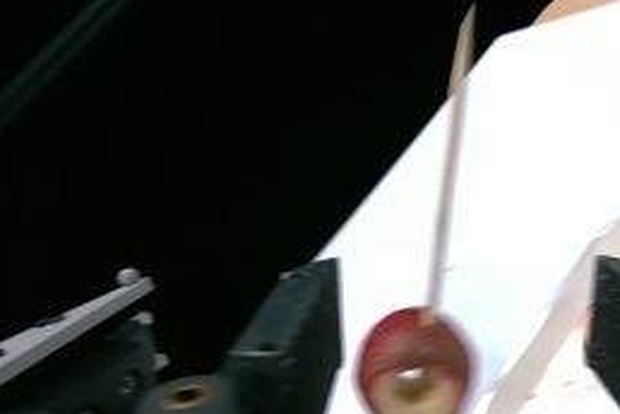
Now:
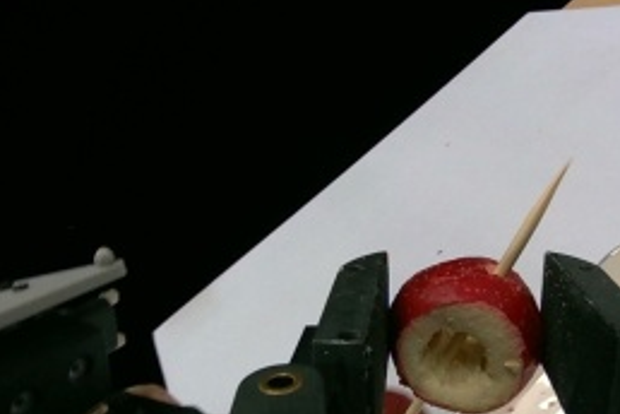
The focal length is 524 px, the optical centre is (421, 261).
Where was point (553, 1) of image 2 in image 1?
[531, 20]
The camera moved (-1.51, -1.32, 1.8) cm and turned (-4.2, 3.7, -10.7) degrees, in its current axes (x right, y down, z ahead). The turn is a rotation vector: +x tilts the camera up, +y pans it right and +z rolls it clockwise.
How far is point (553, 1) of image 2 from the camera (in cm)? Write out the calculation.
Same point in image 1: (531, 20)
Lens distortion: small
Corrected for the turn = (531, 20) rotated by (4.2, -3.7, 10.7) degrees = (547, -2)
Disparity in x = 547 - 553 = -6 px, too small to triangulate
Depth by eye ≈ 148.8 cm
